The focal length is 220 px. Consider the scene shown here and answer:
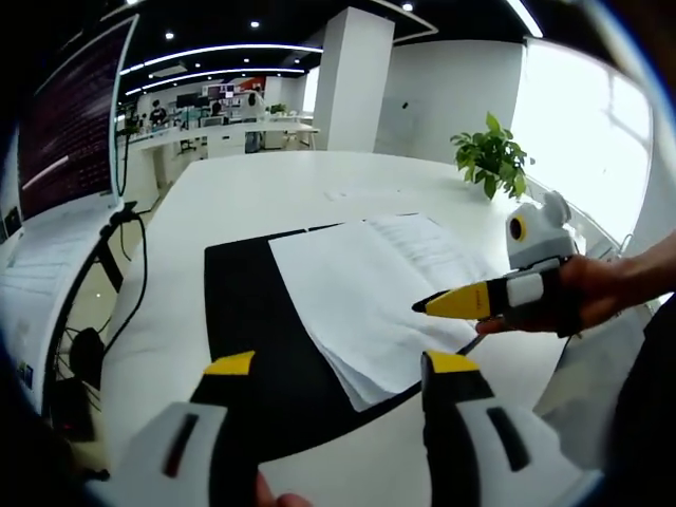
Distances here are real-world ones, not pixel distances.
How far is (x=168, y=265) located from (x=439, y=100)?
3.28m

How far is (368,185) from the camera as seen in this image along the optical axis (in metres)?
0.66

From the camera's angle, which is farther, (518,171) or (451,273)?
(518,171)

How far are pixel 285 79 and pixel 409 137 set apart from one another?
5295 millimetres

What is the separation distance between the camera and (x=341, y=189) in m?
0.60

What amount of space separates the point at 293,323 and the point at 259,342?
46 mm

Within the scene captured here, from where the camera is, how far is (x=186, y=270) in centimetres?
27.9

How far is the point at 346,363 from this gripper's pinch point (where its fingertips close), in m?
0.11

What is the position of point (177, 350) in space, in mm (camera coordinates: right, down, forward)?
(-181, 108, 181)

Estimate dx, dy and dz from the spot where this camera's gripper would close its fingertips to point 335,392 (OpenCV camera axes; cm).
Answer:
(-0.9, 7.4, 6.7)

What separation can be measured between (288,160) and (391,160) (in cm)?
55.4

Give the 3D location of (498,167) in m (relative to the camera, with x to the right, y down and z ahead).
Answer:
(0.641, -0.350, 0.690)

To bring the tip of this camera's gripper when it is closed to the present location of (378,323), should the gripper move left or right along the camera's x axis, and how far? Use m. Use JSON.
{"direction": "right", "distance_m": 0.041}

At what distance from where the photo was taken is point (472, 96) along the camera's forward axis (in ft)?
6.08

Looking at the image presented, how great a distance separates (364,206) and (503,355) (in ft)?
1.41

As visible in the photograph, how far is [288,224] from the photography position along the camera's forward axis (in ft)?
1.37

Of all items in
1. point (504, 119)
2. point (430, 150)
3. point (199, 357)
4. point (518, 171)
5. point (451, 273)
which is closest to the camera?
point (199, 357)

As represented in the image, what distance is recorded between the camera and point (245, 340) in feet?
0.70

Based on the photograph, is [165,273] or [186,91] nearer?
[165,273]

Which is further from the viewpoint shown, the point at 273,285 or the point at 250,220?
the point at 250,220

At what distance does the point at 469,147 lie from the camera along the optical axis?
0.77 m

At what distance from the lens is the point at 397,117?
2.96 meters

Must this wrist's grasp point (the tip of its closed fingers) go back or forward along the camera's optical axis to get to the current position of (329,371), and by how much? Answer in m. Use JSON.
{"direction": "forward", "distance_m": 0.084}

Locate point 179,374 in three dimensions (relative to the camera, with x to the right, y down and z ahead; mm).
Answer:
(-167, 126, 159)

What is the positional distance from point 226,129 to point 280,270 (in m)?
2.53

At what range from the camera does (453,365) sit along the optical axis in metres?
0.08

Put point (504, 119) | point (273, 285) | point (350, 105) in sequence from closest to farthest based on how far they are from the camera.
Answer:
point (273, 285) → point (504, 119) → point (350, 105)
